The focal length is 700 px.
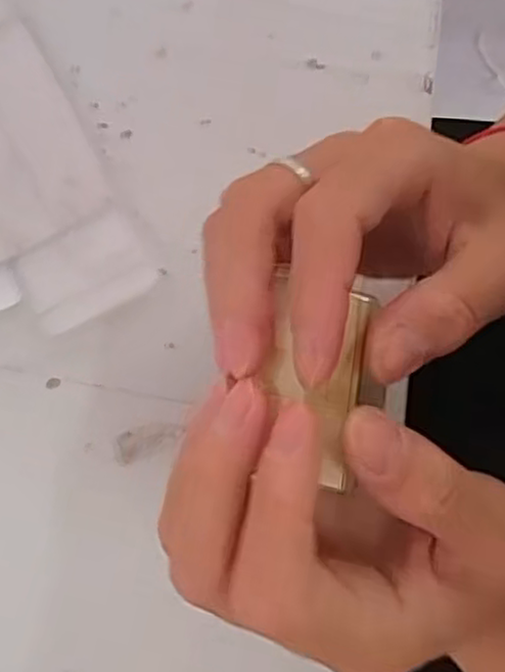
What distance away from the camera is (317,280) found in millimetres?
180

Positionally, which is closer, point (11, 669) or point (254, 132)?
point (11, 669)

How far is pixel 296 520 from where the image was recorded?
17.1cm

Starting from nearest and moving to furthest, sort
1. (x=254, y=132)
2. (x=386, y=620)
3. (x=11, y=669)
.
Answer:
(x=386, y=620)
(x=11, y=669)
(x=254, y=132)

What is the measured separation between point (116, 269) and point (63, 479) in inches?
3.63

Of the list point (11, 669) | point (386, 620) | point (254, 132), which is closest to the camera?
point (386, 620)

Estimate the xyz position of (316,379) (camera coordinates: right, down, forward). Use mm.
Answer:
(15, 9, 179)

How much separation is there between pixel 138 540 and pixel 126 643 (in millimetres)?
37

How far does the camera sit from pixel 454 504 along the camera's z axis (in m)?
0.185

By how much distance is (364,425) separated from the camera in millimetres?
181

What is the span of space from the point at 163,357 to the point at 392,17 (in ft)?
0.687

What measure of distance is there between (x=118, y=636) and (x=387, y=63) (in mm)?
286

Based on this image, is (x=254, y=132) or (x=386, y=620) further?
(x=254, y=132)

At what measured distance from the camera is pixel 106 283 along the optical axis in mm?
312

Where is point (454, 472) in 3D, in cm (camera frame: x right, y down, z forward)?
(4.9, 3.2, 18.5)

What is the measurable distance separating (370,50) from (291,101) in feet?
0.165

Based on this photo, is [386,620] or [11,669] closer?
[386,620]

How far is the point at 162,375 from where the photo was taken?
0.314 meters

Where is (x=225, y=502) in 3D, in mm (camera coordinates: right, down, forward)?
(-7, 40, 184)

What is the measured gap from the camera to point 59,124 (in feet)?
1.064

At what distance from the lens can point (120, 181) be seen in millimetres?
323

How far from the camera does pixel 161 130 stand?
1.080 ft

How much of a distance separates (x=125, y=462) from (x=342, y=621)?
0.152 meters
